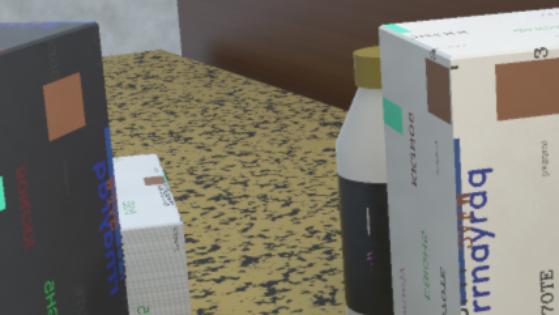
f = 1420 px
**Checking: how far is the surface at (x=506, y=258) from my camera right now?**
Somewhere near 36.9 centimeters.

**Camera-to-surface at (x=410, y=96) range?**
It's 39.1 centimeters away.

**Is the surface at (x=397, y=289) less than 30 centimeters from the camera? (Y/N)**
N

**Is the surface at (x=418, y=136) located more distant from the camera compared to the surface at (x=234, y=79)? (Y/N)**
N

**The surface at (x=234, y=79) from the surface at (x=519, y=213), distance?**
Estimated: 88.8 centimeters.

